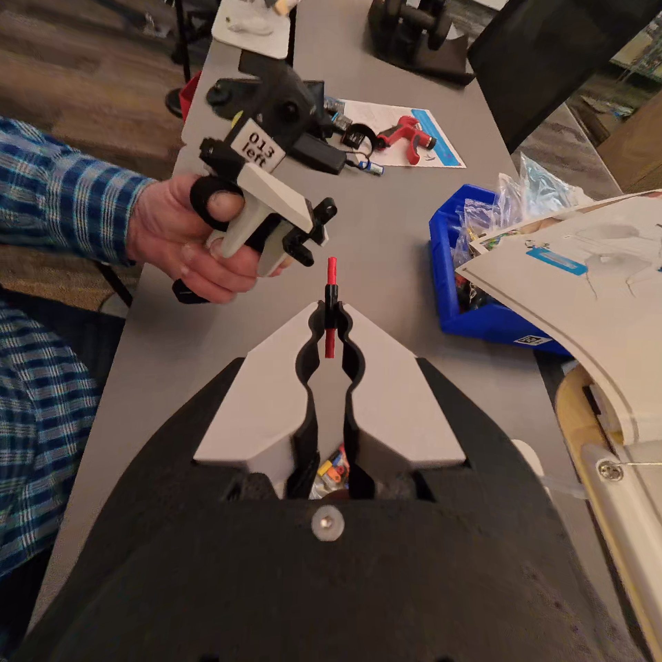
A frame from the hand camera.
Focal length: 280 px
measured depth of the grey table at [376, 222] (m): 0.485
the spot at [610, 455] depth (m): 0.182
nearer item, the black beam at [311, 232] vs the open instruction booklet at [573, 286]: black beam
